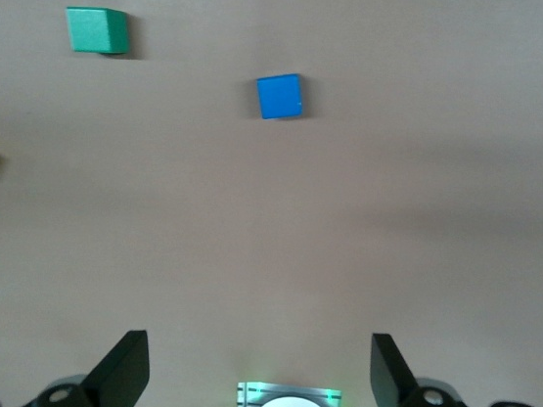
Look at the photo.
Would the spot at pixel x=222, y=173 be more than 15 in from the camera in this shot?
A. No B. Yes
B

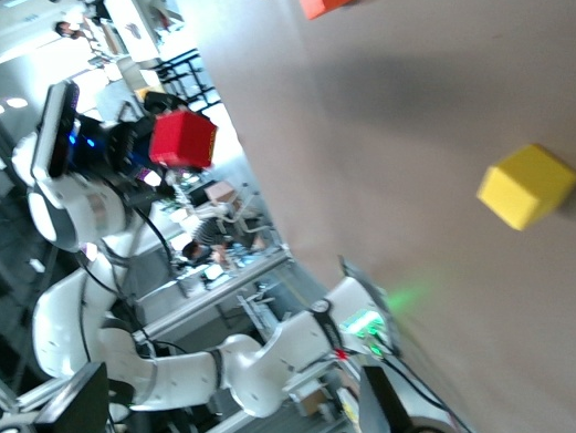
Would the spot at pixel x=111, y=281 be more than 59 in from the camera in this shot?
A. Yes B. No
B

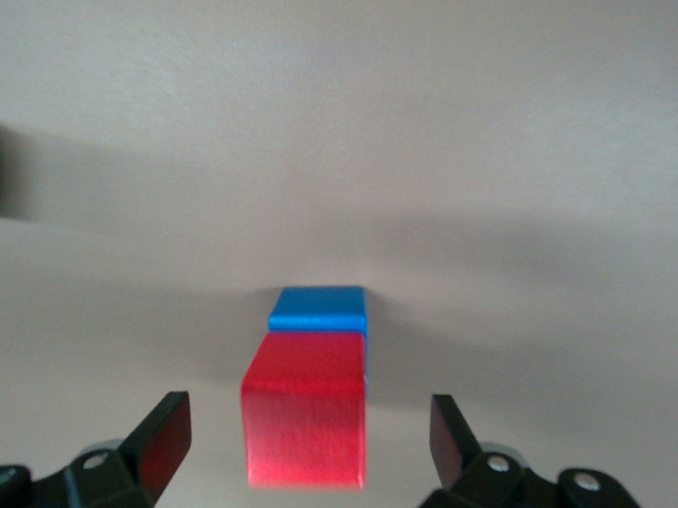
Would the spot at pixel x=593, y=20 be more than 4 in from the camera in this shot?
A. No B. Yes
B

